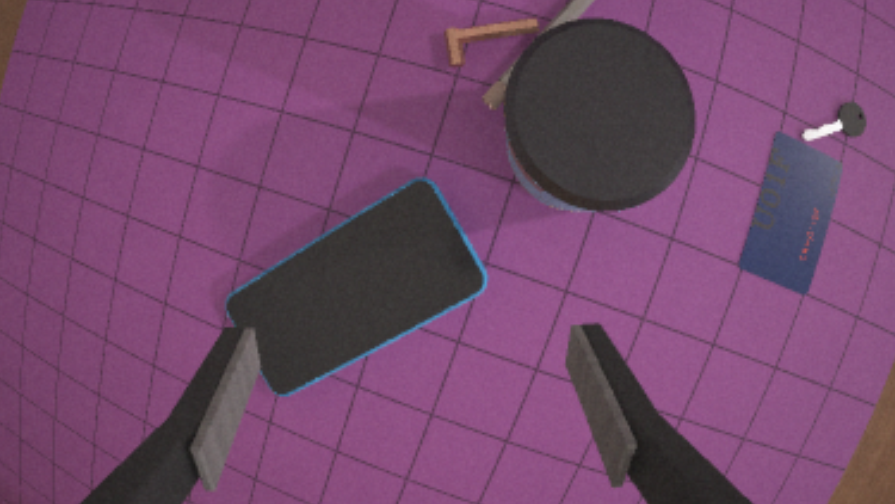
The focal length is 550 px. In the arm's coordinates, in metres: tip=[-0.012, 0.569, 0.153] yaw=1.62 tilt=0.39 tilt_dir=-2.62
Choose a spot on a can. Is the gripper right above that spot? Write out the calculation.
Can: at (597, 118)
Going straight down, the gripper lands at: (476, 259)
Gap right in the image ≈ 0.052 m
Gap up in the image ≈ 0.061 m
Image right, in the arm's axes = (cos(yaw), sin(yaw)) = (cos(1.62), sin(1.62)) = (-0.049, 0.999)
Image up, in the arm's axes = (-sin(yaw), cos(yaw)) = (-0.999, -0.049)
Move = gap right * image right + gap up * image up = 0.052 * (-0.049, 0.999) + 0.061 * (-0.999, -0.049) = (-0.063, 0.049) m
New position = tip + move = (-0.012, 0.569) + (-0.063, 0.049) = (-0.075, 0.618) m
Length of the move = sqrt((-0.063)^2 + 0.049^2) = 0.080 m
Lined up (within 0.02 m)? 0.080 >= 0.02, so no
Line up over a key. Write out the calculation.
Key: at (846, 123)
Going straight down, the gripper lands at: (476, 259)
Gap right in the image ≈ 0.235 m
Gap up in the image ≈ 0.085 m
Image right, in the arm's axes = (cos(yaw), sin(yaw)) = (cos(1.62), sin(1.62)) = (-0.049, 0.999)
Image up, in the arm's axes = (-sin(yaw), cos(yaw)) = (-0.999, -0.049)
Move = gap right * image right + gap up * image up = 0.235 * (-0.049, 0.999) + 0.085 * (-0.999, -0.049) = (-0.096, 0.231) m
New position = tip + move = (-0.012, 0.569) + (-0.096, 0.231) = (-0.108, 0.800) m
Length of the move = sqrt((-0.096)^2 + 0.231^2) = 0.250 m
Lined up already (within 0.02 m)? 0.250 >= 0.02, so no
